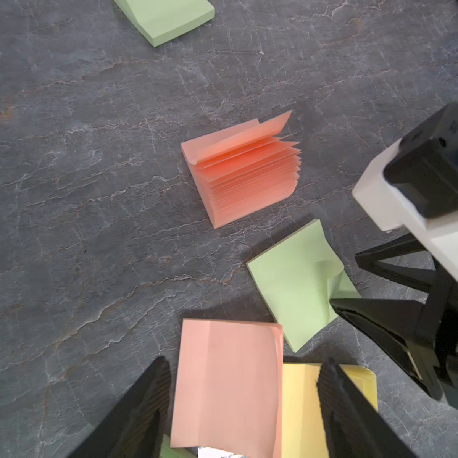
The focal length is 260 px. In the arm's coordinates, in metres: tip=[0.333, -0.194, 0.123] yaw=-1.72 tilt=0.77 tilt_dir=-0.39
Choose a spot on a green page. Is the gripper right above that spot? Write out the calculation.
Green page: pixel (299, 274)
Going straight down, the gripper lands at: (210, 338)
Gap right in the image ≈ 0.078 m
Gap up in the image ≈ 0.045 m
Image right, in the arm's axes = (cos(yaw), sin(yaw)) = (cos(-1.72), sin(-1.72)) = (-0.149, -0.989)
Image up, in the arm's axes = (-sin(yaw), cos(yaw)) = (0.989, -0.149)
Move = gap right * image right + gap up * image up = 0.078 * (-0.149, -0.989) + 0.045 * (0.989, -0.149) = (0.033, -0.084) m
Goal = tip + move = (0.333, -0.194) + (0.033, -0.084) = (0.366, -0.278) m
Distance to move = sqrt(0.033^2 + (-0.084)^2) = 0.090 m
Lined up (within 0.02 m)? 0.090 >= 0.02, so no
